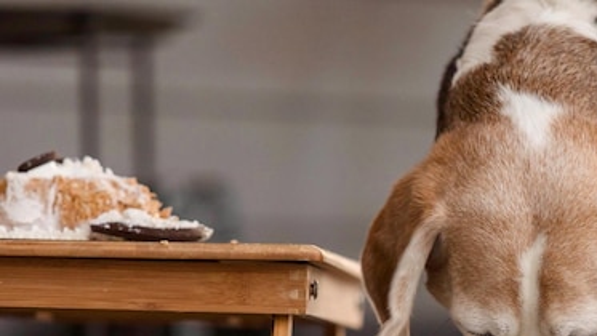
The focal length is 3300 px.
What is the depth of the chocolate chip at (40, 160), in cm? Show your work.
Endpoints: (16, 169), (63, 158)
Physical size ≈ 7.0 cm
Apparent size = √((63 - 16)² + (169 - 158)²) = 48 px
Distance = focal length · physical size / apparent size = 3300 · 7.0 / 48 = 481.2 cm
